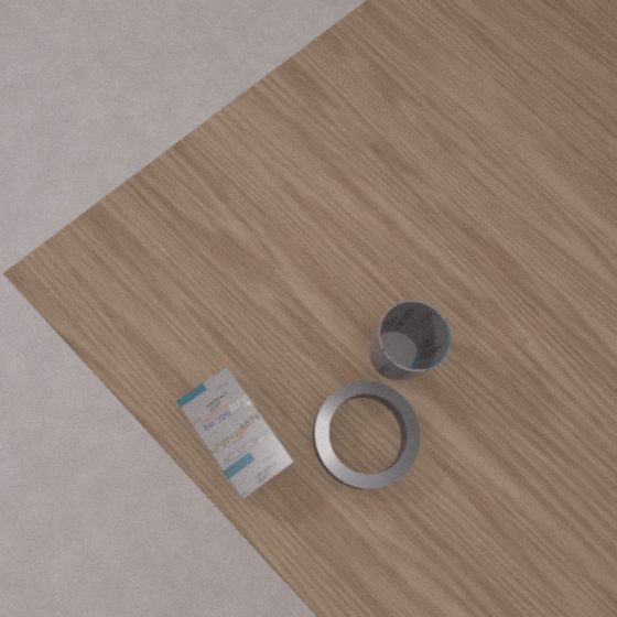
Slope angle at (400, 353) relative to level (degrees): 0
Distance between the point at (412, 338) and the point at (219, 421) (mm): 216
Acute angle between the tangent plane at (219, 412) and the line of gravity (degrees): 90
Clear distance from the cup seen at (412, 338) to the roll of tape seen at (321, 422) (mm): 8
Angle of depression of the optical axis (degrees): 71
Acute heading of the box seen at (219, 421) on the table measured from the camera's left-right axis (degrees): 54
